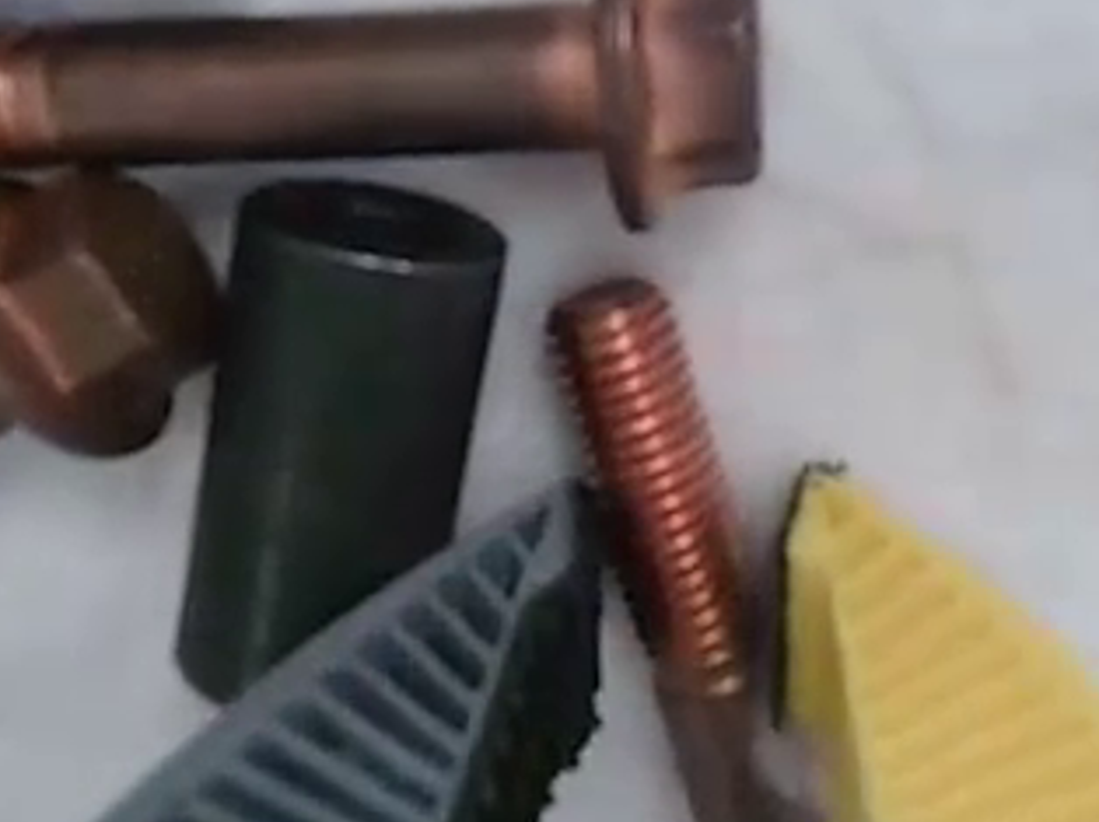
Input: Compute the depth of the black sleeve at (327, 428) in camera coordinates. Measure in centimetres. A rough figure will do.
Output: Maybe 10 centimetres.
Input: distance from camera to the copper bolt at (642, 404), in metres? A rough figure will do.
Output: It's 0.11 metres away.
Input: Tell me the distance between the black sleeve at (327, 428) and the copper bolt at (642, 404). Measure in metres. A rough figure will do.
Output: I'd say 0.02 metres.
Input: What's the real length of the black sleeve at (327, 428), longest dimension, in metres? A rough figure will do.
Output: Looks like 0.03 metres.
